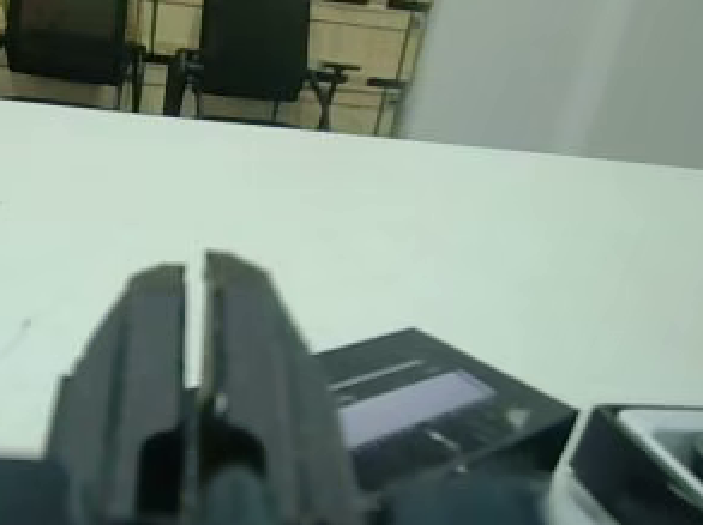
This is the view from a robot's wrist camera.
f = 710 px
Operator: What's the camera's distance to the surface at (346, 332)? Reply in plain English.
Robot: Approximately 10.9 inches.
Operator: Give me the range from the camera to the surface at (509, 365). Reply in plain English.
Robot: It's 10.9 inches away.
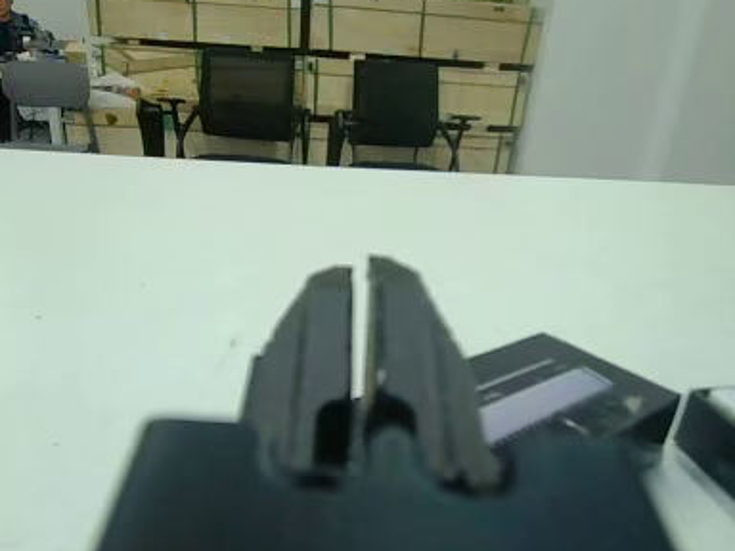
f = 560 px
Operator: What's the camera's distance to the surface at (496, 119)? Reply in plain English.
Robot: Approximately 121.7 inches.
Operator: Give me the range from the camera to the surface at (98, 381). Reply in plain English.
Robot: It's 8.0 inches away.
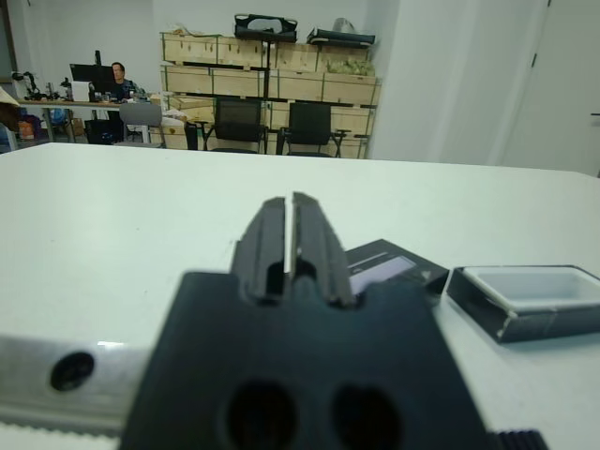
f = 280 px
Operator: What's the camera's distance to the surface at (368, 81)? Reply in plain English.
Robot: Approximately 112.5 inches.
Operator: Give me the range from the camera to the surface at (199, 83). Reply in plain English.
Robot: It's 117.1 inches away.
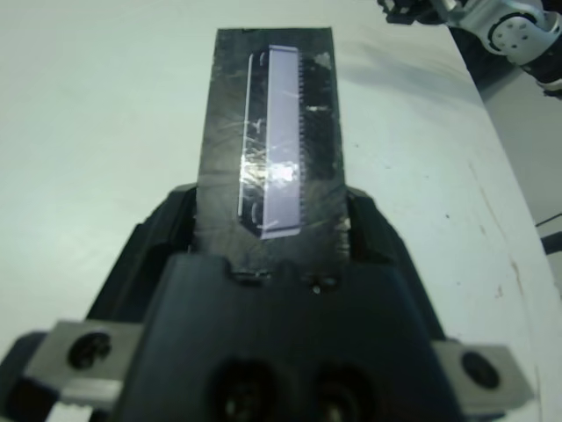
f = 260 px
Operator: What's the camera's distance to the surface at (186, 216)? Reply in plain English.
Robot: Approximately 3.5 inches.
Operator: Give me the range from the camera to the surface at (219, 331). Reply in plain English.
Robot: It's 1.8 inches away.
